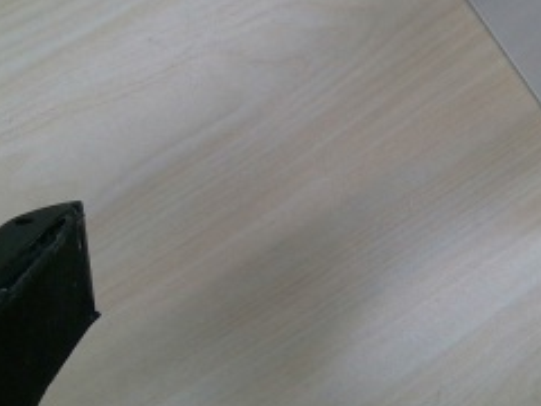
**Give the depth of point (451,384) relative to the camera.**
Point (451,384) sits about 0.187 m away.

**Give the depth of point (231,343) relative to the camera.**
Point (231,343) sits about 0.189 m away.

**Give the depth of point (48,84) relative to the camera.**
Point (48,84) sits about 0.201 m away.

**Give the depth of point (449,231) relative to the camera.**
Point (449,231) sits about 0.194 m away.

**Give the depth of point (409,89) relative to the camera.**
Point (409,89) sits about 0.200 m away.

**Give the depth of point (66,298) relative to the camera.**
Point (66,298) sits about 0.085 m away.

